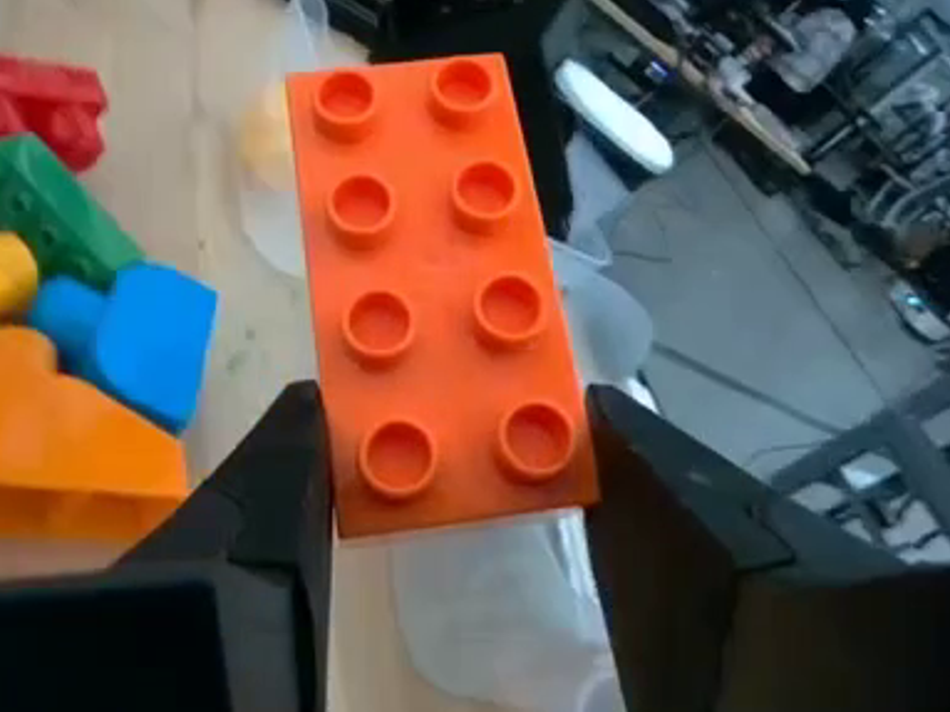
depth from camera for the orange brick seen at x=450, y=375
roughly 10.1 cm

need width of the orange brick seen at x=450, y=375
roughly 3.2 cm

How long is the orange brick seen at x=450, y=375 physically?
roughly 6.4 cm

